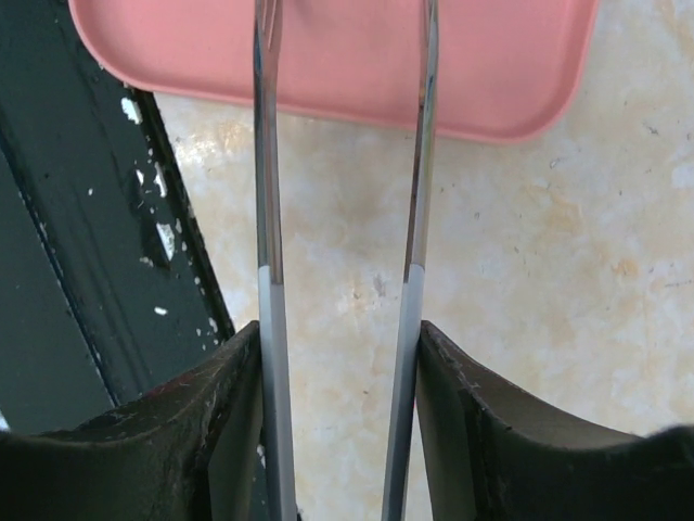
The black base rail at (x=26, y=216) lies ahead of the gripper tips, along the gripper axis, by 7.2 cm.
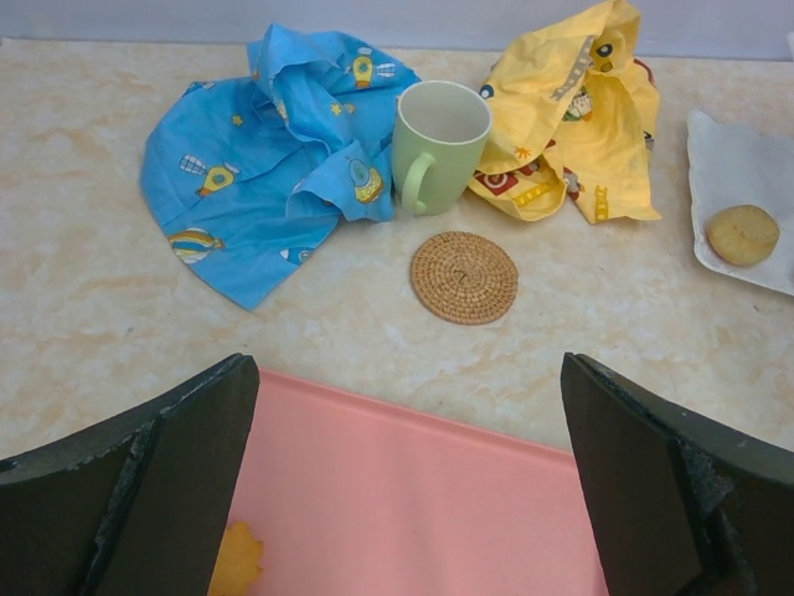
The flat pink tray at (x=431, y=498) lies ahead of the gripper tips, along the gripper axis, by 5.4 cm.
